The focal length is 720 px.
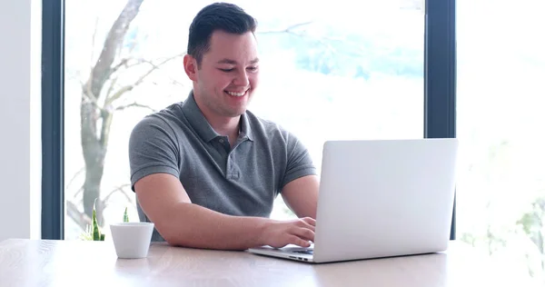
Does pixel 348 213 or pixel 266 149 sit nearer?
pixel 348 213

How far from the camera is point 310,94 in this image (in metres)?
3.33

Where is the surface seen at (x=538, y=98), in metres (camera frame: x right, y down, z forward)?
(1.19, -0.20, 3.22)

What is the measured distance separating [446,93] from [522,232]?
72 cm

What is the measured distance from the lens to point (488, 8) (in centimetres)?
324

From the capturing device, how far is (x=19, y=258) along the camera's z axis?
1.67 metres

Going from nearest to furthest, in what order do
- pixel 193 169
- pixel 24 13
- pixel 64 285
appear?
pixel 64 285, pixel 193 169, pixel 24 13

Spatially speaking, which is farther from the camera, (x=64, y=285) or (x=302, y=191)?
(x=302, y=191)

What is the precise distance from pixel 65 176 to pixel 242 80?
4.30ft

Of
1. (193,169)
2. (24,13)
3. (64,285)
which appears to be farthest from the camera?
(24,13)

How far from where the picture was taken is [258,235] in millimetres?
1802

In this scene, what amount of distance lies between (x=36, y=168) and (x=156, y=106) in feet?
1.97

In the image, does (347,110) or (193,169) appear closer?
(193,169)

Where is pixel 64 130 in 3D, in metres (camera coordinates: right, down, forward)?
(-0.96, -0.06, 3.32)

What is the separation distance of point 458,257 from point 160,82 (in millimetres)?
1921

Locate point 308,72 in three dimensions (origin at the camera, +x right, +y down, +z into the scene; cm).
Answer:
(17, -33, 333)

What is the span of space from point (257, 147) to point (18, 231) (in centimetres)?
131

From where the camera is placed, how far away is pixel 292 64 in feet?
10.9

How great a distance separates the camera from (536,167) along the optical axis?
322cm

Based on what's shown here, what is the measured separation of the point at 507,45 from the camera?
3.23m

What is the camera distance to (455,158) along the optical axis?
1.77m

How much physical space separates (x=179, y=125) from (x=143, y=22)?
113 cm

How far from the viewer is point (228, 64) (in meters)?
2.41
